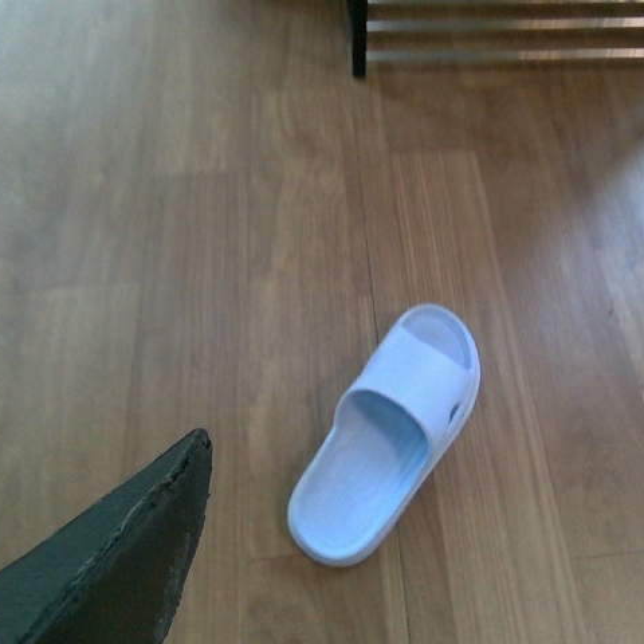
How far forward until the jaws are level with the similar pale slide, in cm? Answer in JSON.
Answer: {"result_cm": 31.2}
